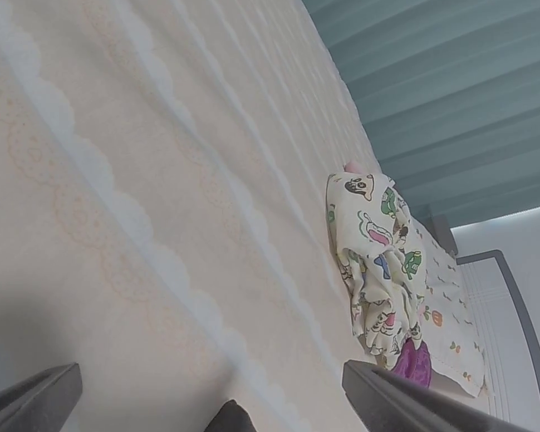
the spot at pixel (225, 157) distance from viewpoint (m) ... 0.19
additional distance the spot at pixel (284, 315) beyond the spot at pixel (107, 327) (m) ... 0.11
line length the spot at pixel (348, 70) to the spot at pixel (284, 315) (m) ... 1.45
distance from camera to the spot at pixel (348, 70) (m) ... 1.36
